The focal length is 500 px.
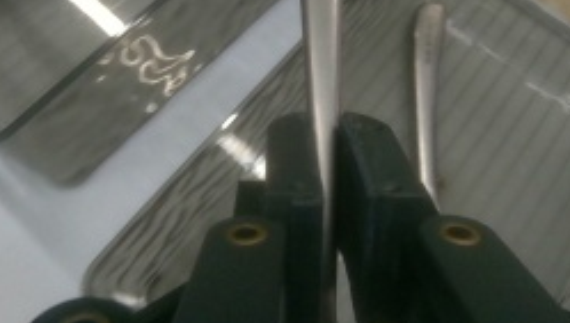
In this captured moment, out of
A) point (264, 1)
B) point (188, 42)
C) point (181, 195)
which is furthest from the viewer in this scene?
point (264, 1)

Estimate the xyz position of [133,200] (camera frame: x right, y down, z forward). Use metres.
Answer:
(-0.071, 0.018, 0.235)

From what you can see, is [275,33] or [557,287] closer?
[557,287]

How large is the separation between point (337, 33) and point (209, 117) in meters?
0.164

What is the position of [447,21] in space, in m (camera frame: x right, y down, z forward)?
(0.090, -0.078, 0.272)

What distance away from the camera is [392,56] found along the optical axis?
0.265 m

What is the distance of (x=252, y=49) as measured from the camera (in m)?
0.259

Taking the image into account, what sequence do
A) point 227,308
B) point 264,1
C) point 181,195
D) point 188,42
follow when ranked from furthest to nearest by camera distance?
point 264,1 > point 188,42 > point 181,195 > point 227,308

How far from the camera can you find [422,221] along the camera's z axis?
0.073 metres

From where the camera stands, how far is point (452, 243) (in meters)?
0.068

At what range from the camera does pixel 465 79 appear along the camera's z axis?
263 mm

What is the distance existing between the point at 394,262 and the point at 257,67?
19.5 centimetres

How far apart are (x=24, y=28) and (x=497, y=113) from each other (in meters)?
0.251

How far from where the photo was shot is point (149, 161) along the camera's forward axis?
24.0 centimetres

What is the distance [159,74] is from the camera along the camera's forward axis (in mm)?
218

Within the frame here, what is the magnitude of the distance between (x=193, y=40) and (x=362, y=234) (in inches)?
6.54

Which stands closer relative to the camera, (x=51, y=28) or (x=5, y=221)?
(x=5, y=221)

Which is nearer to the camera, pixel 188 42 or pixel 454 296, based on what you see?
pixel 454 296

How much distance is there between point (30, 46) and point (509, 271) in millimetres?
256

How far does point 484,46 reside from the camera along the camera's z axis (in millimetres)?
268

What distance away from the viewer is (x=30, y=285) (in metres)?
0.222

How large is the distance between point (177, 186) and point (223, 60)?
0.107 meters

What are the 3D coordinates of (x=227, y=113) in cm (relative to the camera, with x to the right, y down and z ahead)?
(-2.9, -2.4, 24.9)
